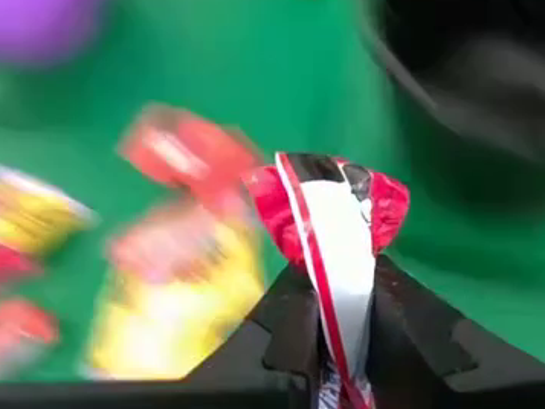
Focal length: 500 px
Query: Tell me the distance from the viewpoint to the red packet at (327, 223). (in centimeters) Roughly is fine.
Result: roughly 9 centimeters
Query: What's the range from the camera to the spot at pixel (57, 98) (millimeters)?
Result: roughly 434 millimeters
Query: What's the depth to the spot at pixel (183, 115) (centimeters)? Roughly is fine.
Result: roughly 40 centimeters
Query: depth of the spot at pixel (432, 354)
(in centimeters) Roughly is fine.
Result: roughly 6 centimeters
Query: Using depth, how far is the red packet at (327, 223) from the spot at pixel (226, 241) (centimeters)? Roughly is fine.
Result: roughly 25 centimeters
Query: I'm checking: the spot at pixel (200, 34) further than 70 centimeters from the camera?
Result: no
